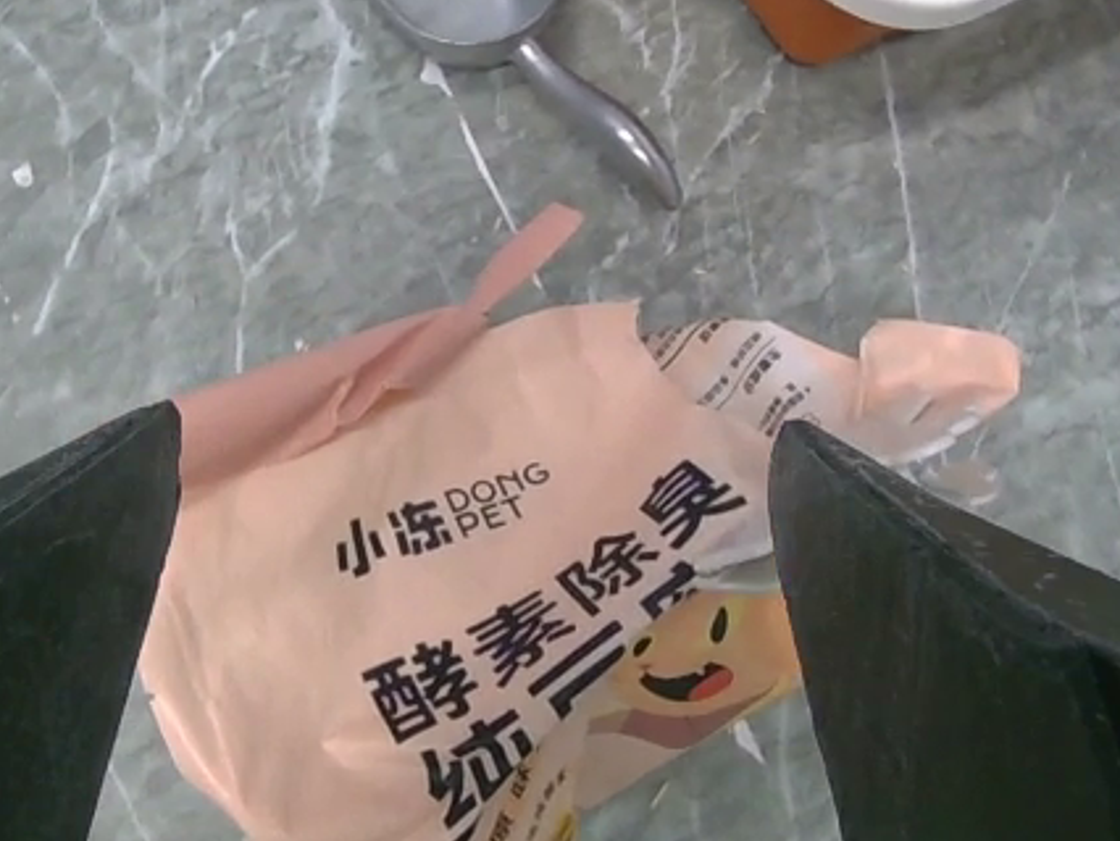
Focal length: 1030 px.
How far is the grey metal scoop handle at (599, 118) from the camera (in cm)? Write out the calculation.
Physical size ≈ 9.4 cm
Endpoints: (519, 43), (682, 195)
Size in pixels = sqrt((682 - 519)^2 + (195 - 43)^2) = 223 px
Distance = focal length * physical size / size in pixels = 1030 * 9.4 / 223 = 43.4 cm
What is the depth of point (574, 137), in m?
0.46
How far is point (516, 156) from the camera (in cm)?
45.0
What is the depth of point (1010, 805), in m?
0.08
